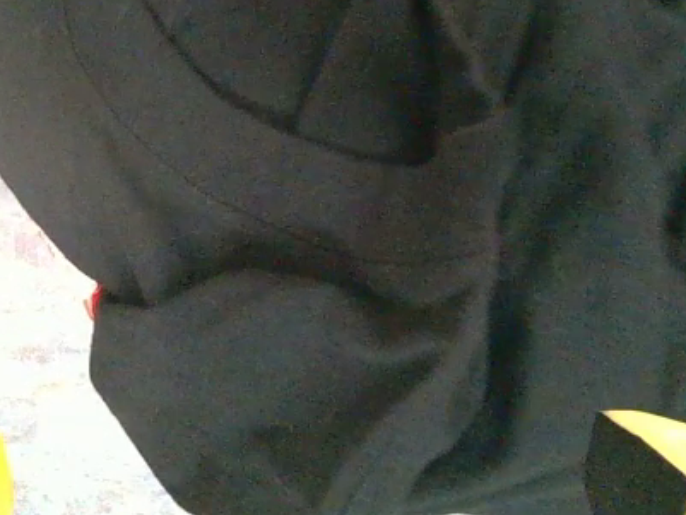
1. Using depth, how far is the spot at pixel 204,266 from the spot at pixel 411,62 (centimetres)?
approx. 7.4 centimetres
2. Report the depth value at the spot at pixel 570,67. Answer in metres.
approx. 0.169 metres
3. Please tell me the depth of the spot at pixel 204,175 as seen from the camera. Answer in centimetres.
approx. 17.1 centimetres
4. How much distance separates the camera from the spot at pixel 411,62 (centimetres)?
approx. 16.5 centimetres
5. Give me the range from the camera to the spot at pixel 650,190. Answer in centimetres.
approx. 17.5 centimetres
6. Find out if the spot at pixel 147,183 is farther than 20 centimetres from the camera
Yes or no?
no
